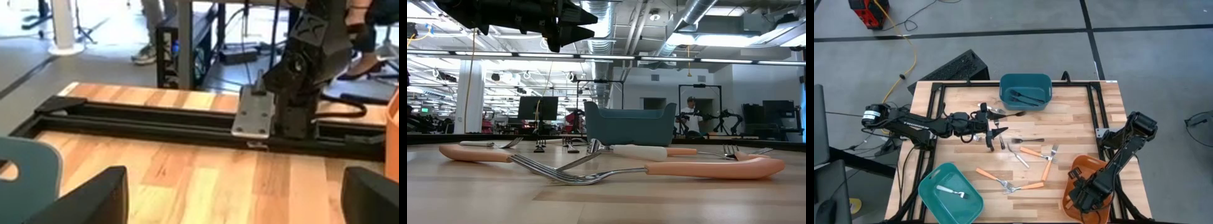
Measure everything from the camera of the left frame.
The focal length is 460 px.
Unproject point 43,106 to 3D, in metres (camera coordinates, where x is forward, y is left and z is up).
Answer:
(0.690, 0.234, 0.009)

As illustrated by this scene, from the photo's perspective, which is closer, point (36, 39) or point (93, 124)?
point (93, 124)

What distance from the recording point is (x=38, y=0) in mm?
4056

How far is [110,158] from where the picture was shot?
587mm

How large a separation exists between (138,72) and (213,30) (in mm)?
595

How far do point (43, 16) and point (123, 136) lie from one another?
145.75 inches

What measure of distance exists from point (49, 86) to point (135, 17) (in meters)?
1.555

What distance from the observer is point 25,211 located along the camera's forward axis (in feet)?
1.313

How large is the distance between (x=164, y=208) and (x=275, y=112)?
0.695 feet

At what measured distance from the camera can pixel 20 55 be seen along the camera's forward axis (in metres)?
3.342

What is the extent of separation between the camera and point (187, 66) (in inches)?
79.42

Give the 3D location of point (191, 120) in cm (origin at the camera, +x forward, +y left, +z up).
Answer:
(66.5, 1.1, -1.2)

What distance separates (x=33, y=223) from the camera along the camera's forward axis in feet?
0.246

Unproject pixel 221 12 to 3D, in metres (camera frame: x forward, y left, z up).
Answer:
(2.781, -0.132, 0.602)

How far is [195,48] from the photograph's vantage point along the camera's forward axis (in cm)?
234.4

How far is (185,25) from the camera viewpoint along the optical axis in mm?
1920

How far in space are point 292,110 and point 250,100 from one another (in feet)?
0.360

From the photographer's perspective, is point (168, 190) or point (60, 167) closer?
point (60, 167)

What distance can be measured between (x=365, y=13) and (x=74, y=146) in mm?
1864

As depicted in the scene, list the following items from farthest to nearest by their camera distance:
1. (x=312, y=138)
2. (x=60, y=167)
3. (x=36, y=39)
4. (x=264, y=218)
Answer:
(x=36, y=39) → (x=312, y=138) → (x=264, y=218) → (x=60, y=167)

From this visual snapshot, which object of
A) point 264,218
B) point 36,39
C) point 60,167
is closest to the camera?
point 60,167

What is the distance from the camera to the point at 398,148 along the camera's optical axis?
1.427 feet

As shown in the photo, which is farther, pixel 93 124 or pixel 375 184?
pixel 93 124
